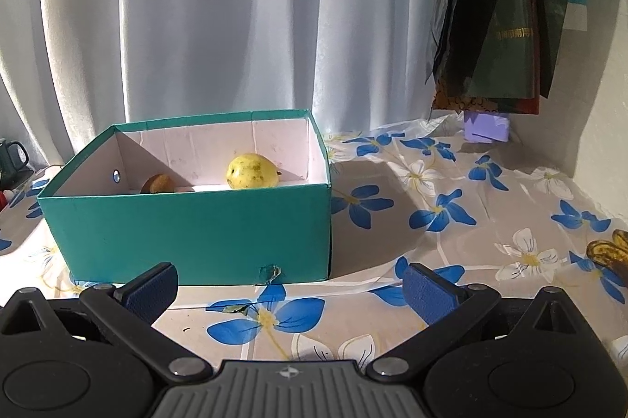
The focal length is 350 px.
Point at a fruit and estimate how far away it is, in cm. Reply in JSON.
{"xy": [249, 171], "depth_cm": 43.4}
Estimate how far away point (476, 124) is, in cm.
46.7
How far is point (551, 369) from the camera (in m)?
0.04
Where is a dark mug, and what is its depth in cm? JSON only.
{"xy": [10, 158], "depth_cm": 54.4}
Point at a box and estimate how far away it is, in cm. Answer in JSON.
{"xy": [221, 236], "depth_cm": 29.4}
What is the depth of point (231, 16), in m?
0.53
